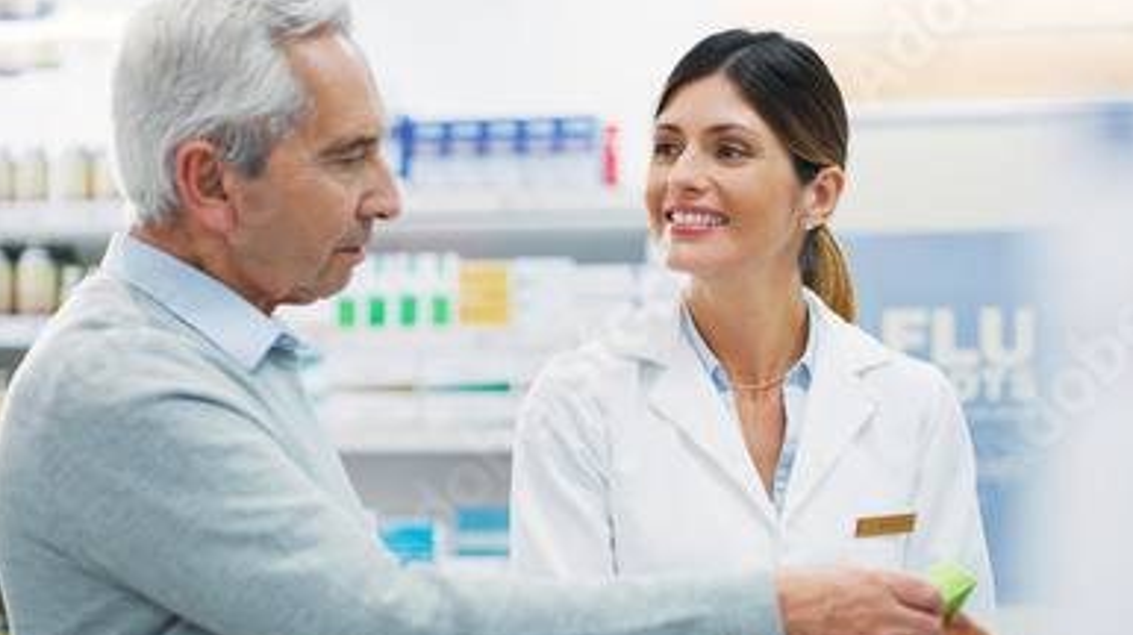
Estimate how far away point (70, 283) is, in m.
4.445
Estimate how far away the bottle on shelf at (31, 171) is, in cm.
442.2
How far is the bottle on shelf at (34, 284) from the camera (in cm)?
443.0
